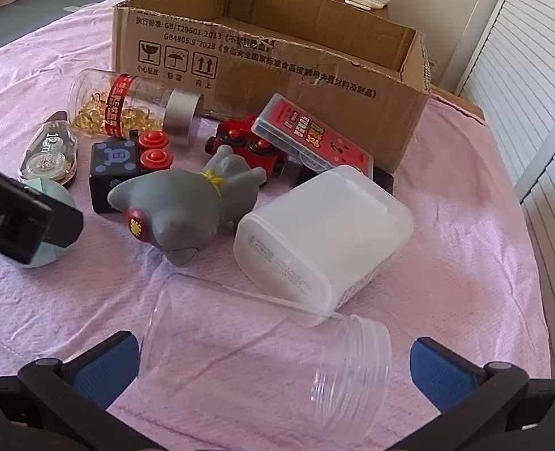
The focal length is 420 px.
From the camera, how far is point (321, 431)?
0.560 ft

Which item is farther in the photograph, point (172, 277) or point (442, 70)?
point (442, 70)

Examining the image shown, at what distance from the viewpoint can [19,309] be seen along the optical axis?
0.18 metres

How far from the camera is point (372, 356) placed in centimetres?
20.2

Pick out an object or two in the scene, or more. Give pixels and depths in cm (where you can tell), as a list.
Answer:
- clear jar (268, 351)
- white tub (325, 237): 20.6 cm
- grey toy (189, 203): 19.9 cm

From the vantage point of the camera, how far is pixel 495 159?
0.42m

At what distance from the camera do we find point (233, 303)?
0.691 ft

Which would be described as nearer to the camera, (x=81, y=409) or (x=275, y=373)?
(x=81, y=409)

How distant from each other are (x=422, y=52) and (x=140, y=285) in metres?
0.33

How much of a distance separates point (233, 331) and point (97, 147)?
0.447 feet

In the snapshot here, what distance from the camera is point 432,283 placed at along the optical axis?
256 millimetres

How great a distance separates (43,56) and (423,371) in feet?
1.43

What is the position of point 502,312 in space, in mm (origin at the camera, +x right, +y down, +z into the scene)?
(149, 56, 246)

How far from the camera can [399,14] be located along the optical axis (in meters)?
1.26

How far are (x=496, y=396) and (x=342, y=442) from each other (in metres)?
0.12

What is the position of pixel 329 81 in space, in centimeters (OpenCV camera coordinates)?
(3.7, -10.2, 28.6)

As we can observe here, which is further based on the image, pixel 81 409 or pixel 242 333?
pixel 242 333

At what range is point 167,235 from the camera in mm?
187
